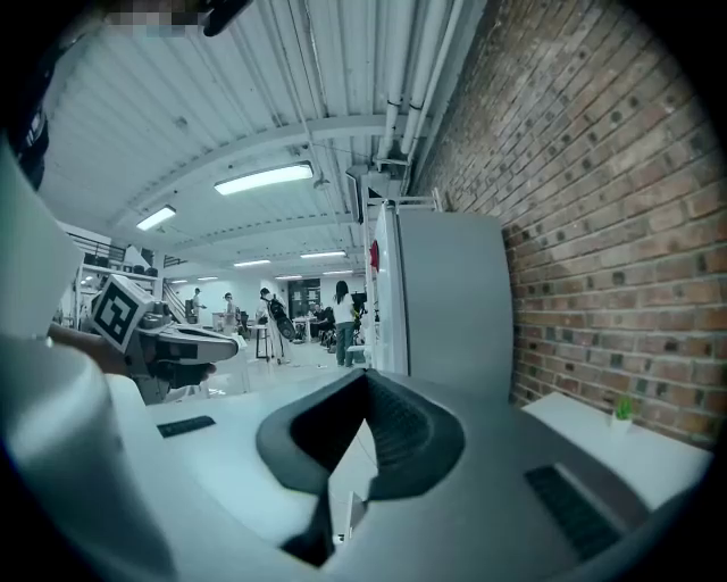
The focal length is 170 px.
Compute the depth of the spot at (459,147) in camera coordinates. (Unit: m) Digits only.
0.859

Tell which is farther away: the spot at (220,186) or the spot at (484,266).
spot at (220,186)

How far is the spot at (498,291) away from the spot at (220,186) in m? Digits only.
2.568

Quick one: depth of the spot at (224,182) in m? Digits only.
1.363

Estimate the distance between the camera and the spot at (498,291). (Unit: m) Digits only.
0.603

Which would the camera see as farther away: the spot at (278,350) or the spot at (498,152)?
spot at (278,350)

